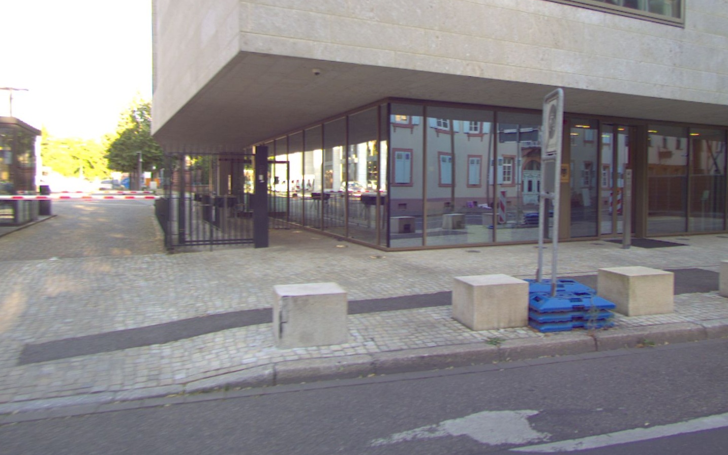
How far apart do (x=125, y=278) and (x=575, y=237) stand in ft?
31.3

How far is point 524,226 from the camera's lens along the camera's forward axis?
16687 millimetres

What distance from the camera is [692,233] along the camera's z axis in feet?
44.0

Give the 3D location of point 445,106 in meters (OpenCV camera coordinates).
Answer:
(1.86, -2.64, 11.34)

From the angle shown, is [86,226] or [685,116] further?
[86,226]

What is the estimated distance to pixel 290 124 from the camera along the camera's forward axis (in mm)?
15011

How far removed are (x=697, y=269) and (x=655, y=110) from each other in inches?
197

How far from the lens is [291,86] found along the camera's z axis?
887 cm

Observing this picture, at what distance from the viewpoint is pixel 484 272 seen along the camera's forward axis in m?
8.03

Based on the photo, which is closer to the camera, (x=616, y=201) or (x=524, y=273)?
(x=524, y=273)

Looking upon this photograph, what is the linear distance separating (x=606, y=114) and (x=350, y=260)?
7466 millimetres

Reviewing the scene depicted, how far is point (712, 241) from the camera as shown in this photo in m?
11.9

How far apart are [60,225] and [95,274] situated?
374 inches

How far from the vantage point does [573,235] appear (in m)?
13.1

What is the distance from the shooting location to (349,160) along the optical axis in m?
11.5

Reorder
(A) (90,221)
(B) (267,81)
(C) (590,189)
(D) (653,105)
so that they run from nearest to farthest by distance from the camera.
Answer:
1. (B) (267,81)
2. (D) (653,105)
3. (A) (90,221)
4. (C) (590,189)

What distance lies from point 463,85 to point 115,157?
47.6 meters

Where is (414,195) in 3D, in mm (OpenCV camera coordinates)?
(2685, -1657, 27088)

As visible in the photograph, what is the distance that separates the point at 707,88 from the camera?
33.1 ft

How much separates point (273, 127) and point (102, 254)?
7.34 m

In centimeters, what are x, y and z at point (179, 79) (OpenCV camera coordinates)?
(-420, -323, 1126)

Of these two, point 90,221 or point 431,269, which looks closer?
point 431,269

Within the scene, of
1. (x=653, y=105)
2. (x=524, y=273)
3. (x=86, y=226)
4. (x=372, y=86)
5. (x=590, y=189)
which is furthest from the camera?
(x=590, y=189)
